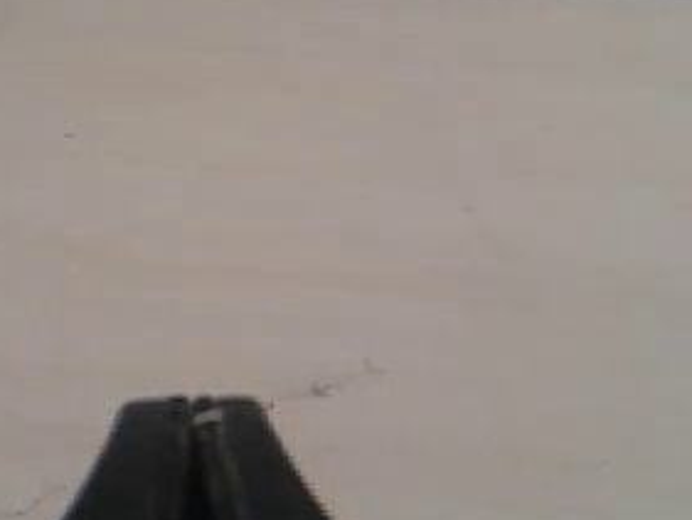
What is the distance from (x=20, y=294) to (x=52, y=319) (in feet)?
0.061

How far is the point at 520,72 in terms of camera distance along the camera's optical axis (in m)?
0.607

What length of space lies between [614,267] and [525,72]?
0.160 meters

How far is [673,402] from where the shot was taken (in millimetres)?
420

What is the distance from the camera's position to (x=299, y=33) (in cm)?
62.2

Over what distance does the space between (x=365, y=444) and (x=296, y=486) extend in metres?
0.291

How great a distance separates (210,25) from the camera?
0.621 meters

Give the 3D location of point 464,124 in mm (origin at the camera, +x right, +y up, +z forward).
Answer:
(53, 62, 560)

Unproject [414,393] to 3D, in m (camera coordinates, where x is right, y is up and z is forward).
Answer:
(0.022, -0.043, 0.409)

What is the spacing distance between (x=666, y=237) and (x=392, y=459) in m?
0.173

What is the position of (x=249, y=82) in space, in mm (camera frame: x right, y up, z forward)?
(-45, 85, 574)

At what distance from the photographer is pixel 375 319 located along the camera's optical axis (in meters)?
0.438

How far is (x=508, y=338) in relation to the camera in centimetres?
43.7

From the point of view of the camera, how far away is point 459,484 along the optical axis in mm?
380

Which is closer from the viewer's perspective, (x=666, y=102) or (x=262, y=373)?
(x=262, y=373)

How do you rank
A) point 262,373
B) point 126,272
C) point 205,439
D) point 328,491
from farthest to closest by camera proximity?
1. point 126,272
2. point 262,373
3. point 328,491
4. point 205,439

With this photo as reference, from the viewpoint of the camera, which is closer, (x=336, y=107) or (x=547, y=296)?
(x=547, y=296)

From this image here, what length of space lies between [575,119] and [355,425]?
9.26 inches

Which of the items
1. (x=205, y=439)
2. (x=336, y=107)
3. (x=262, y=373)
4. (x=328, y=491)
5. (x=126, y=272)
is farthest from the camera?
(x=336, y=107)

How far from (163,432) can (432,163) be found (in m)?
0.428

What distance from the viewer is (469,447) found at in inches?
15.45

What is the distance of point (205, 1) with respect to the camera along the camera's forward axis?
647mm

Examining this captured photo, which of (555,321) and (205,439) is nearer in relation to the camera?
(205,439)
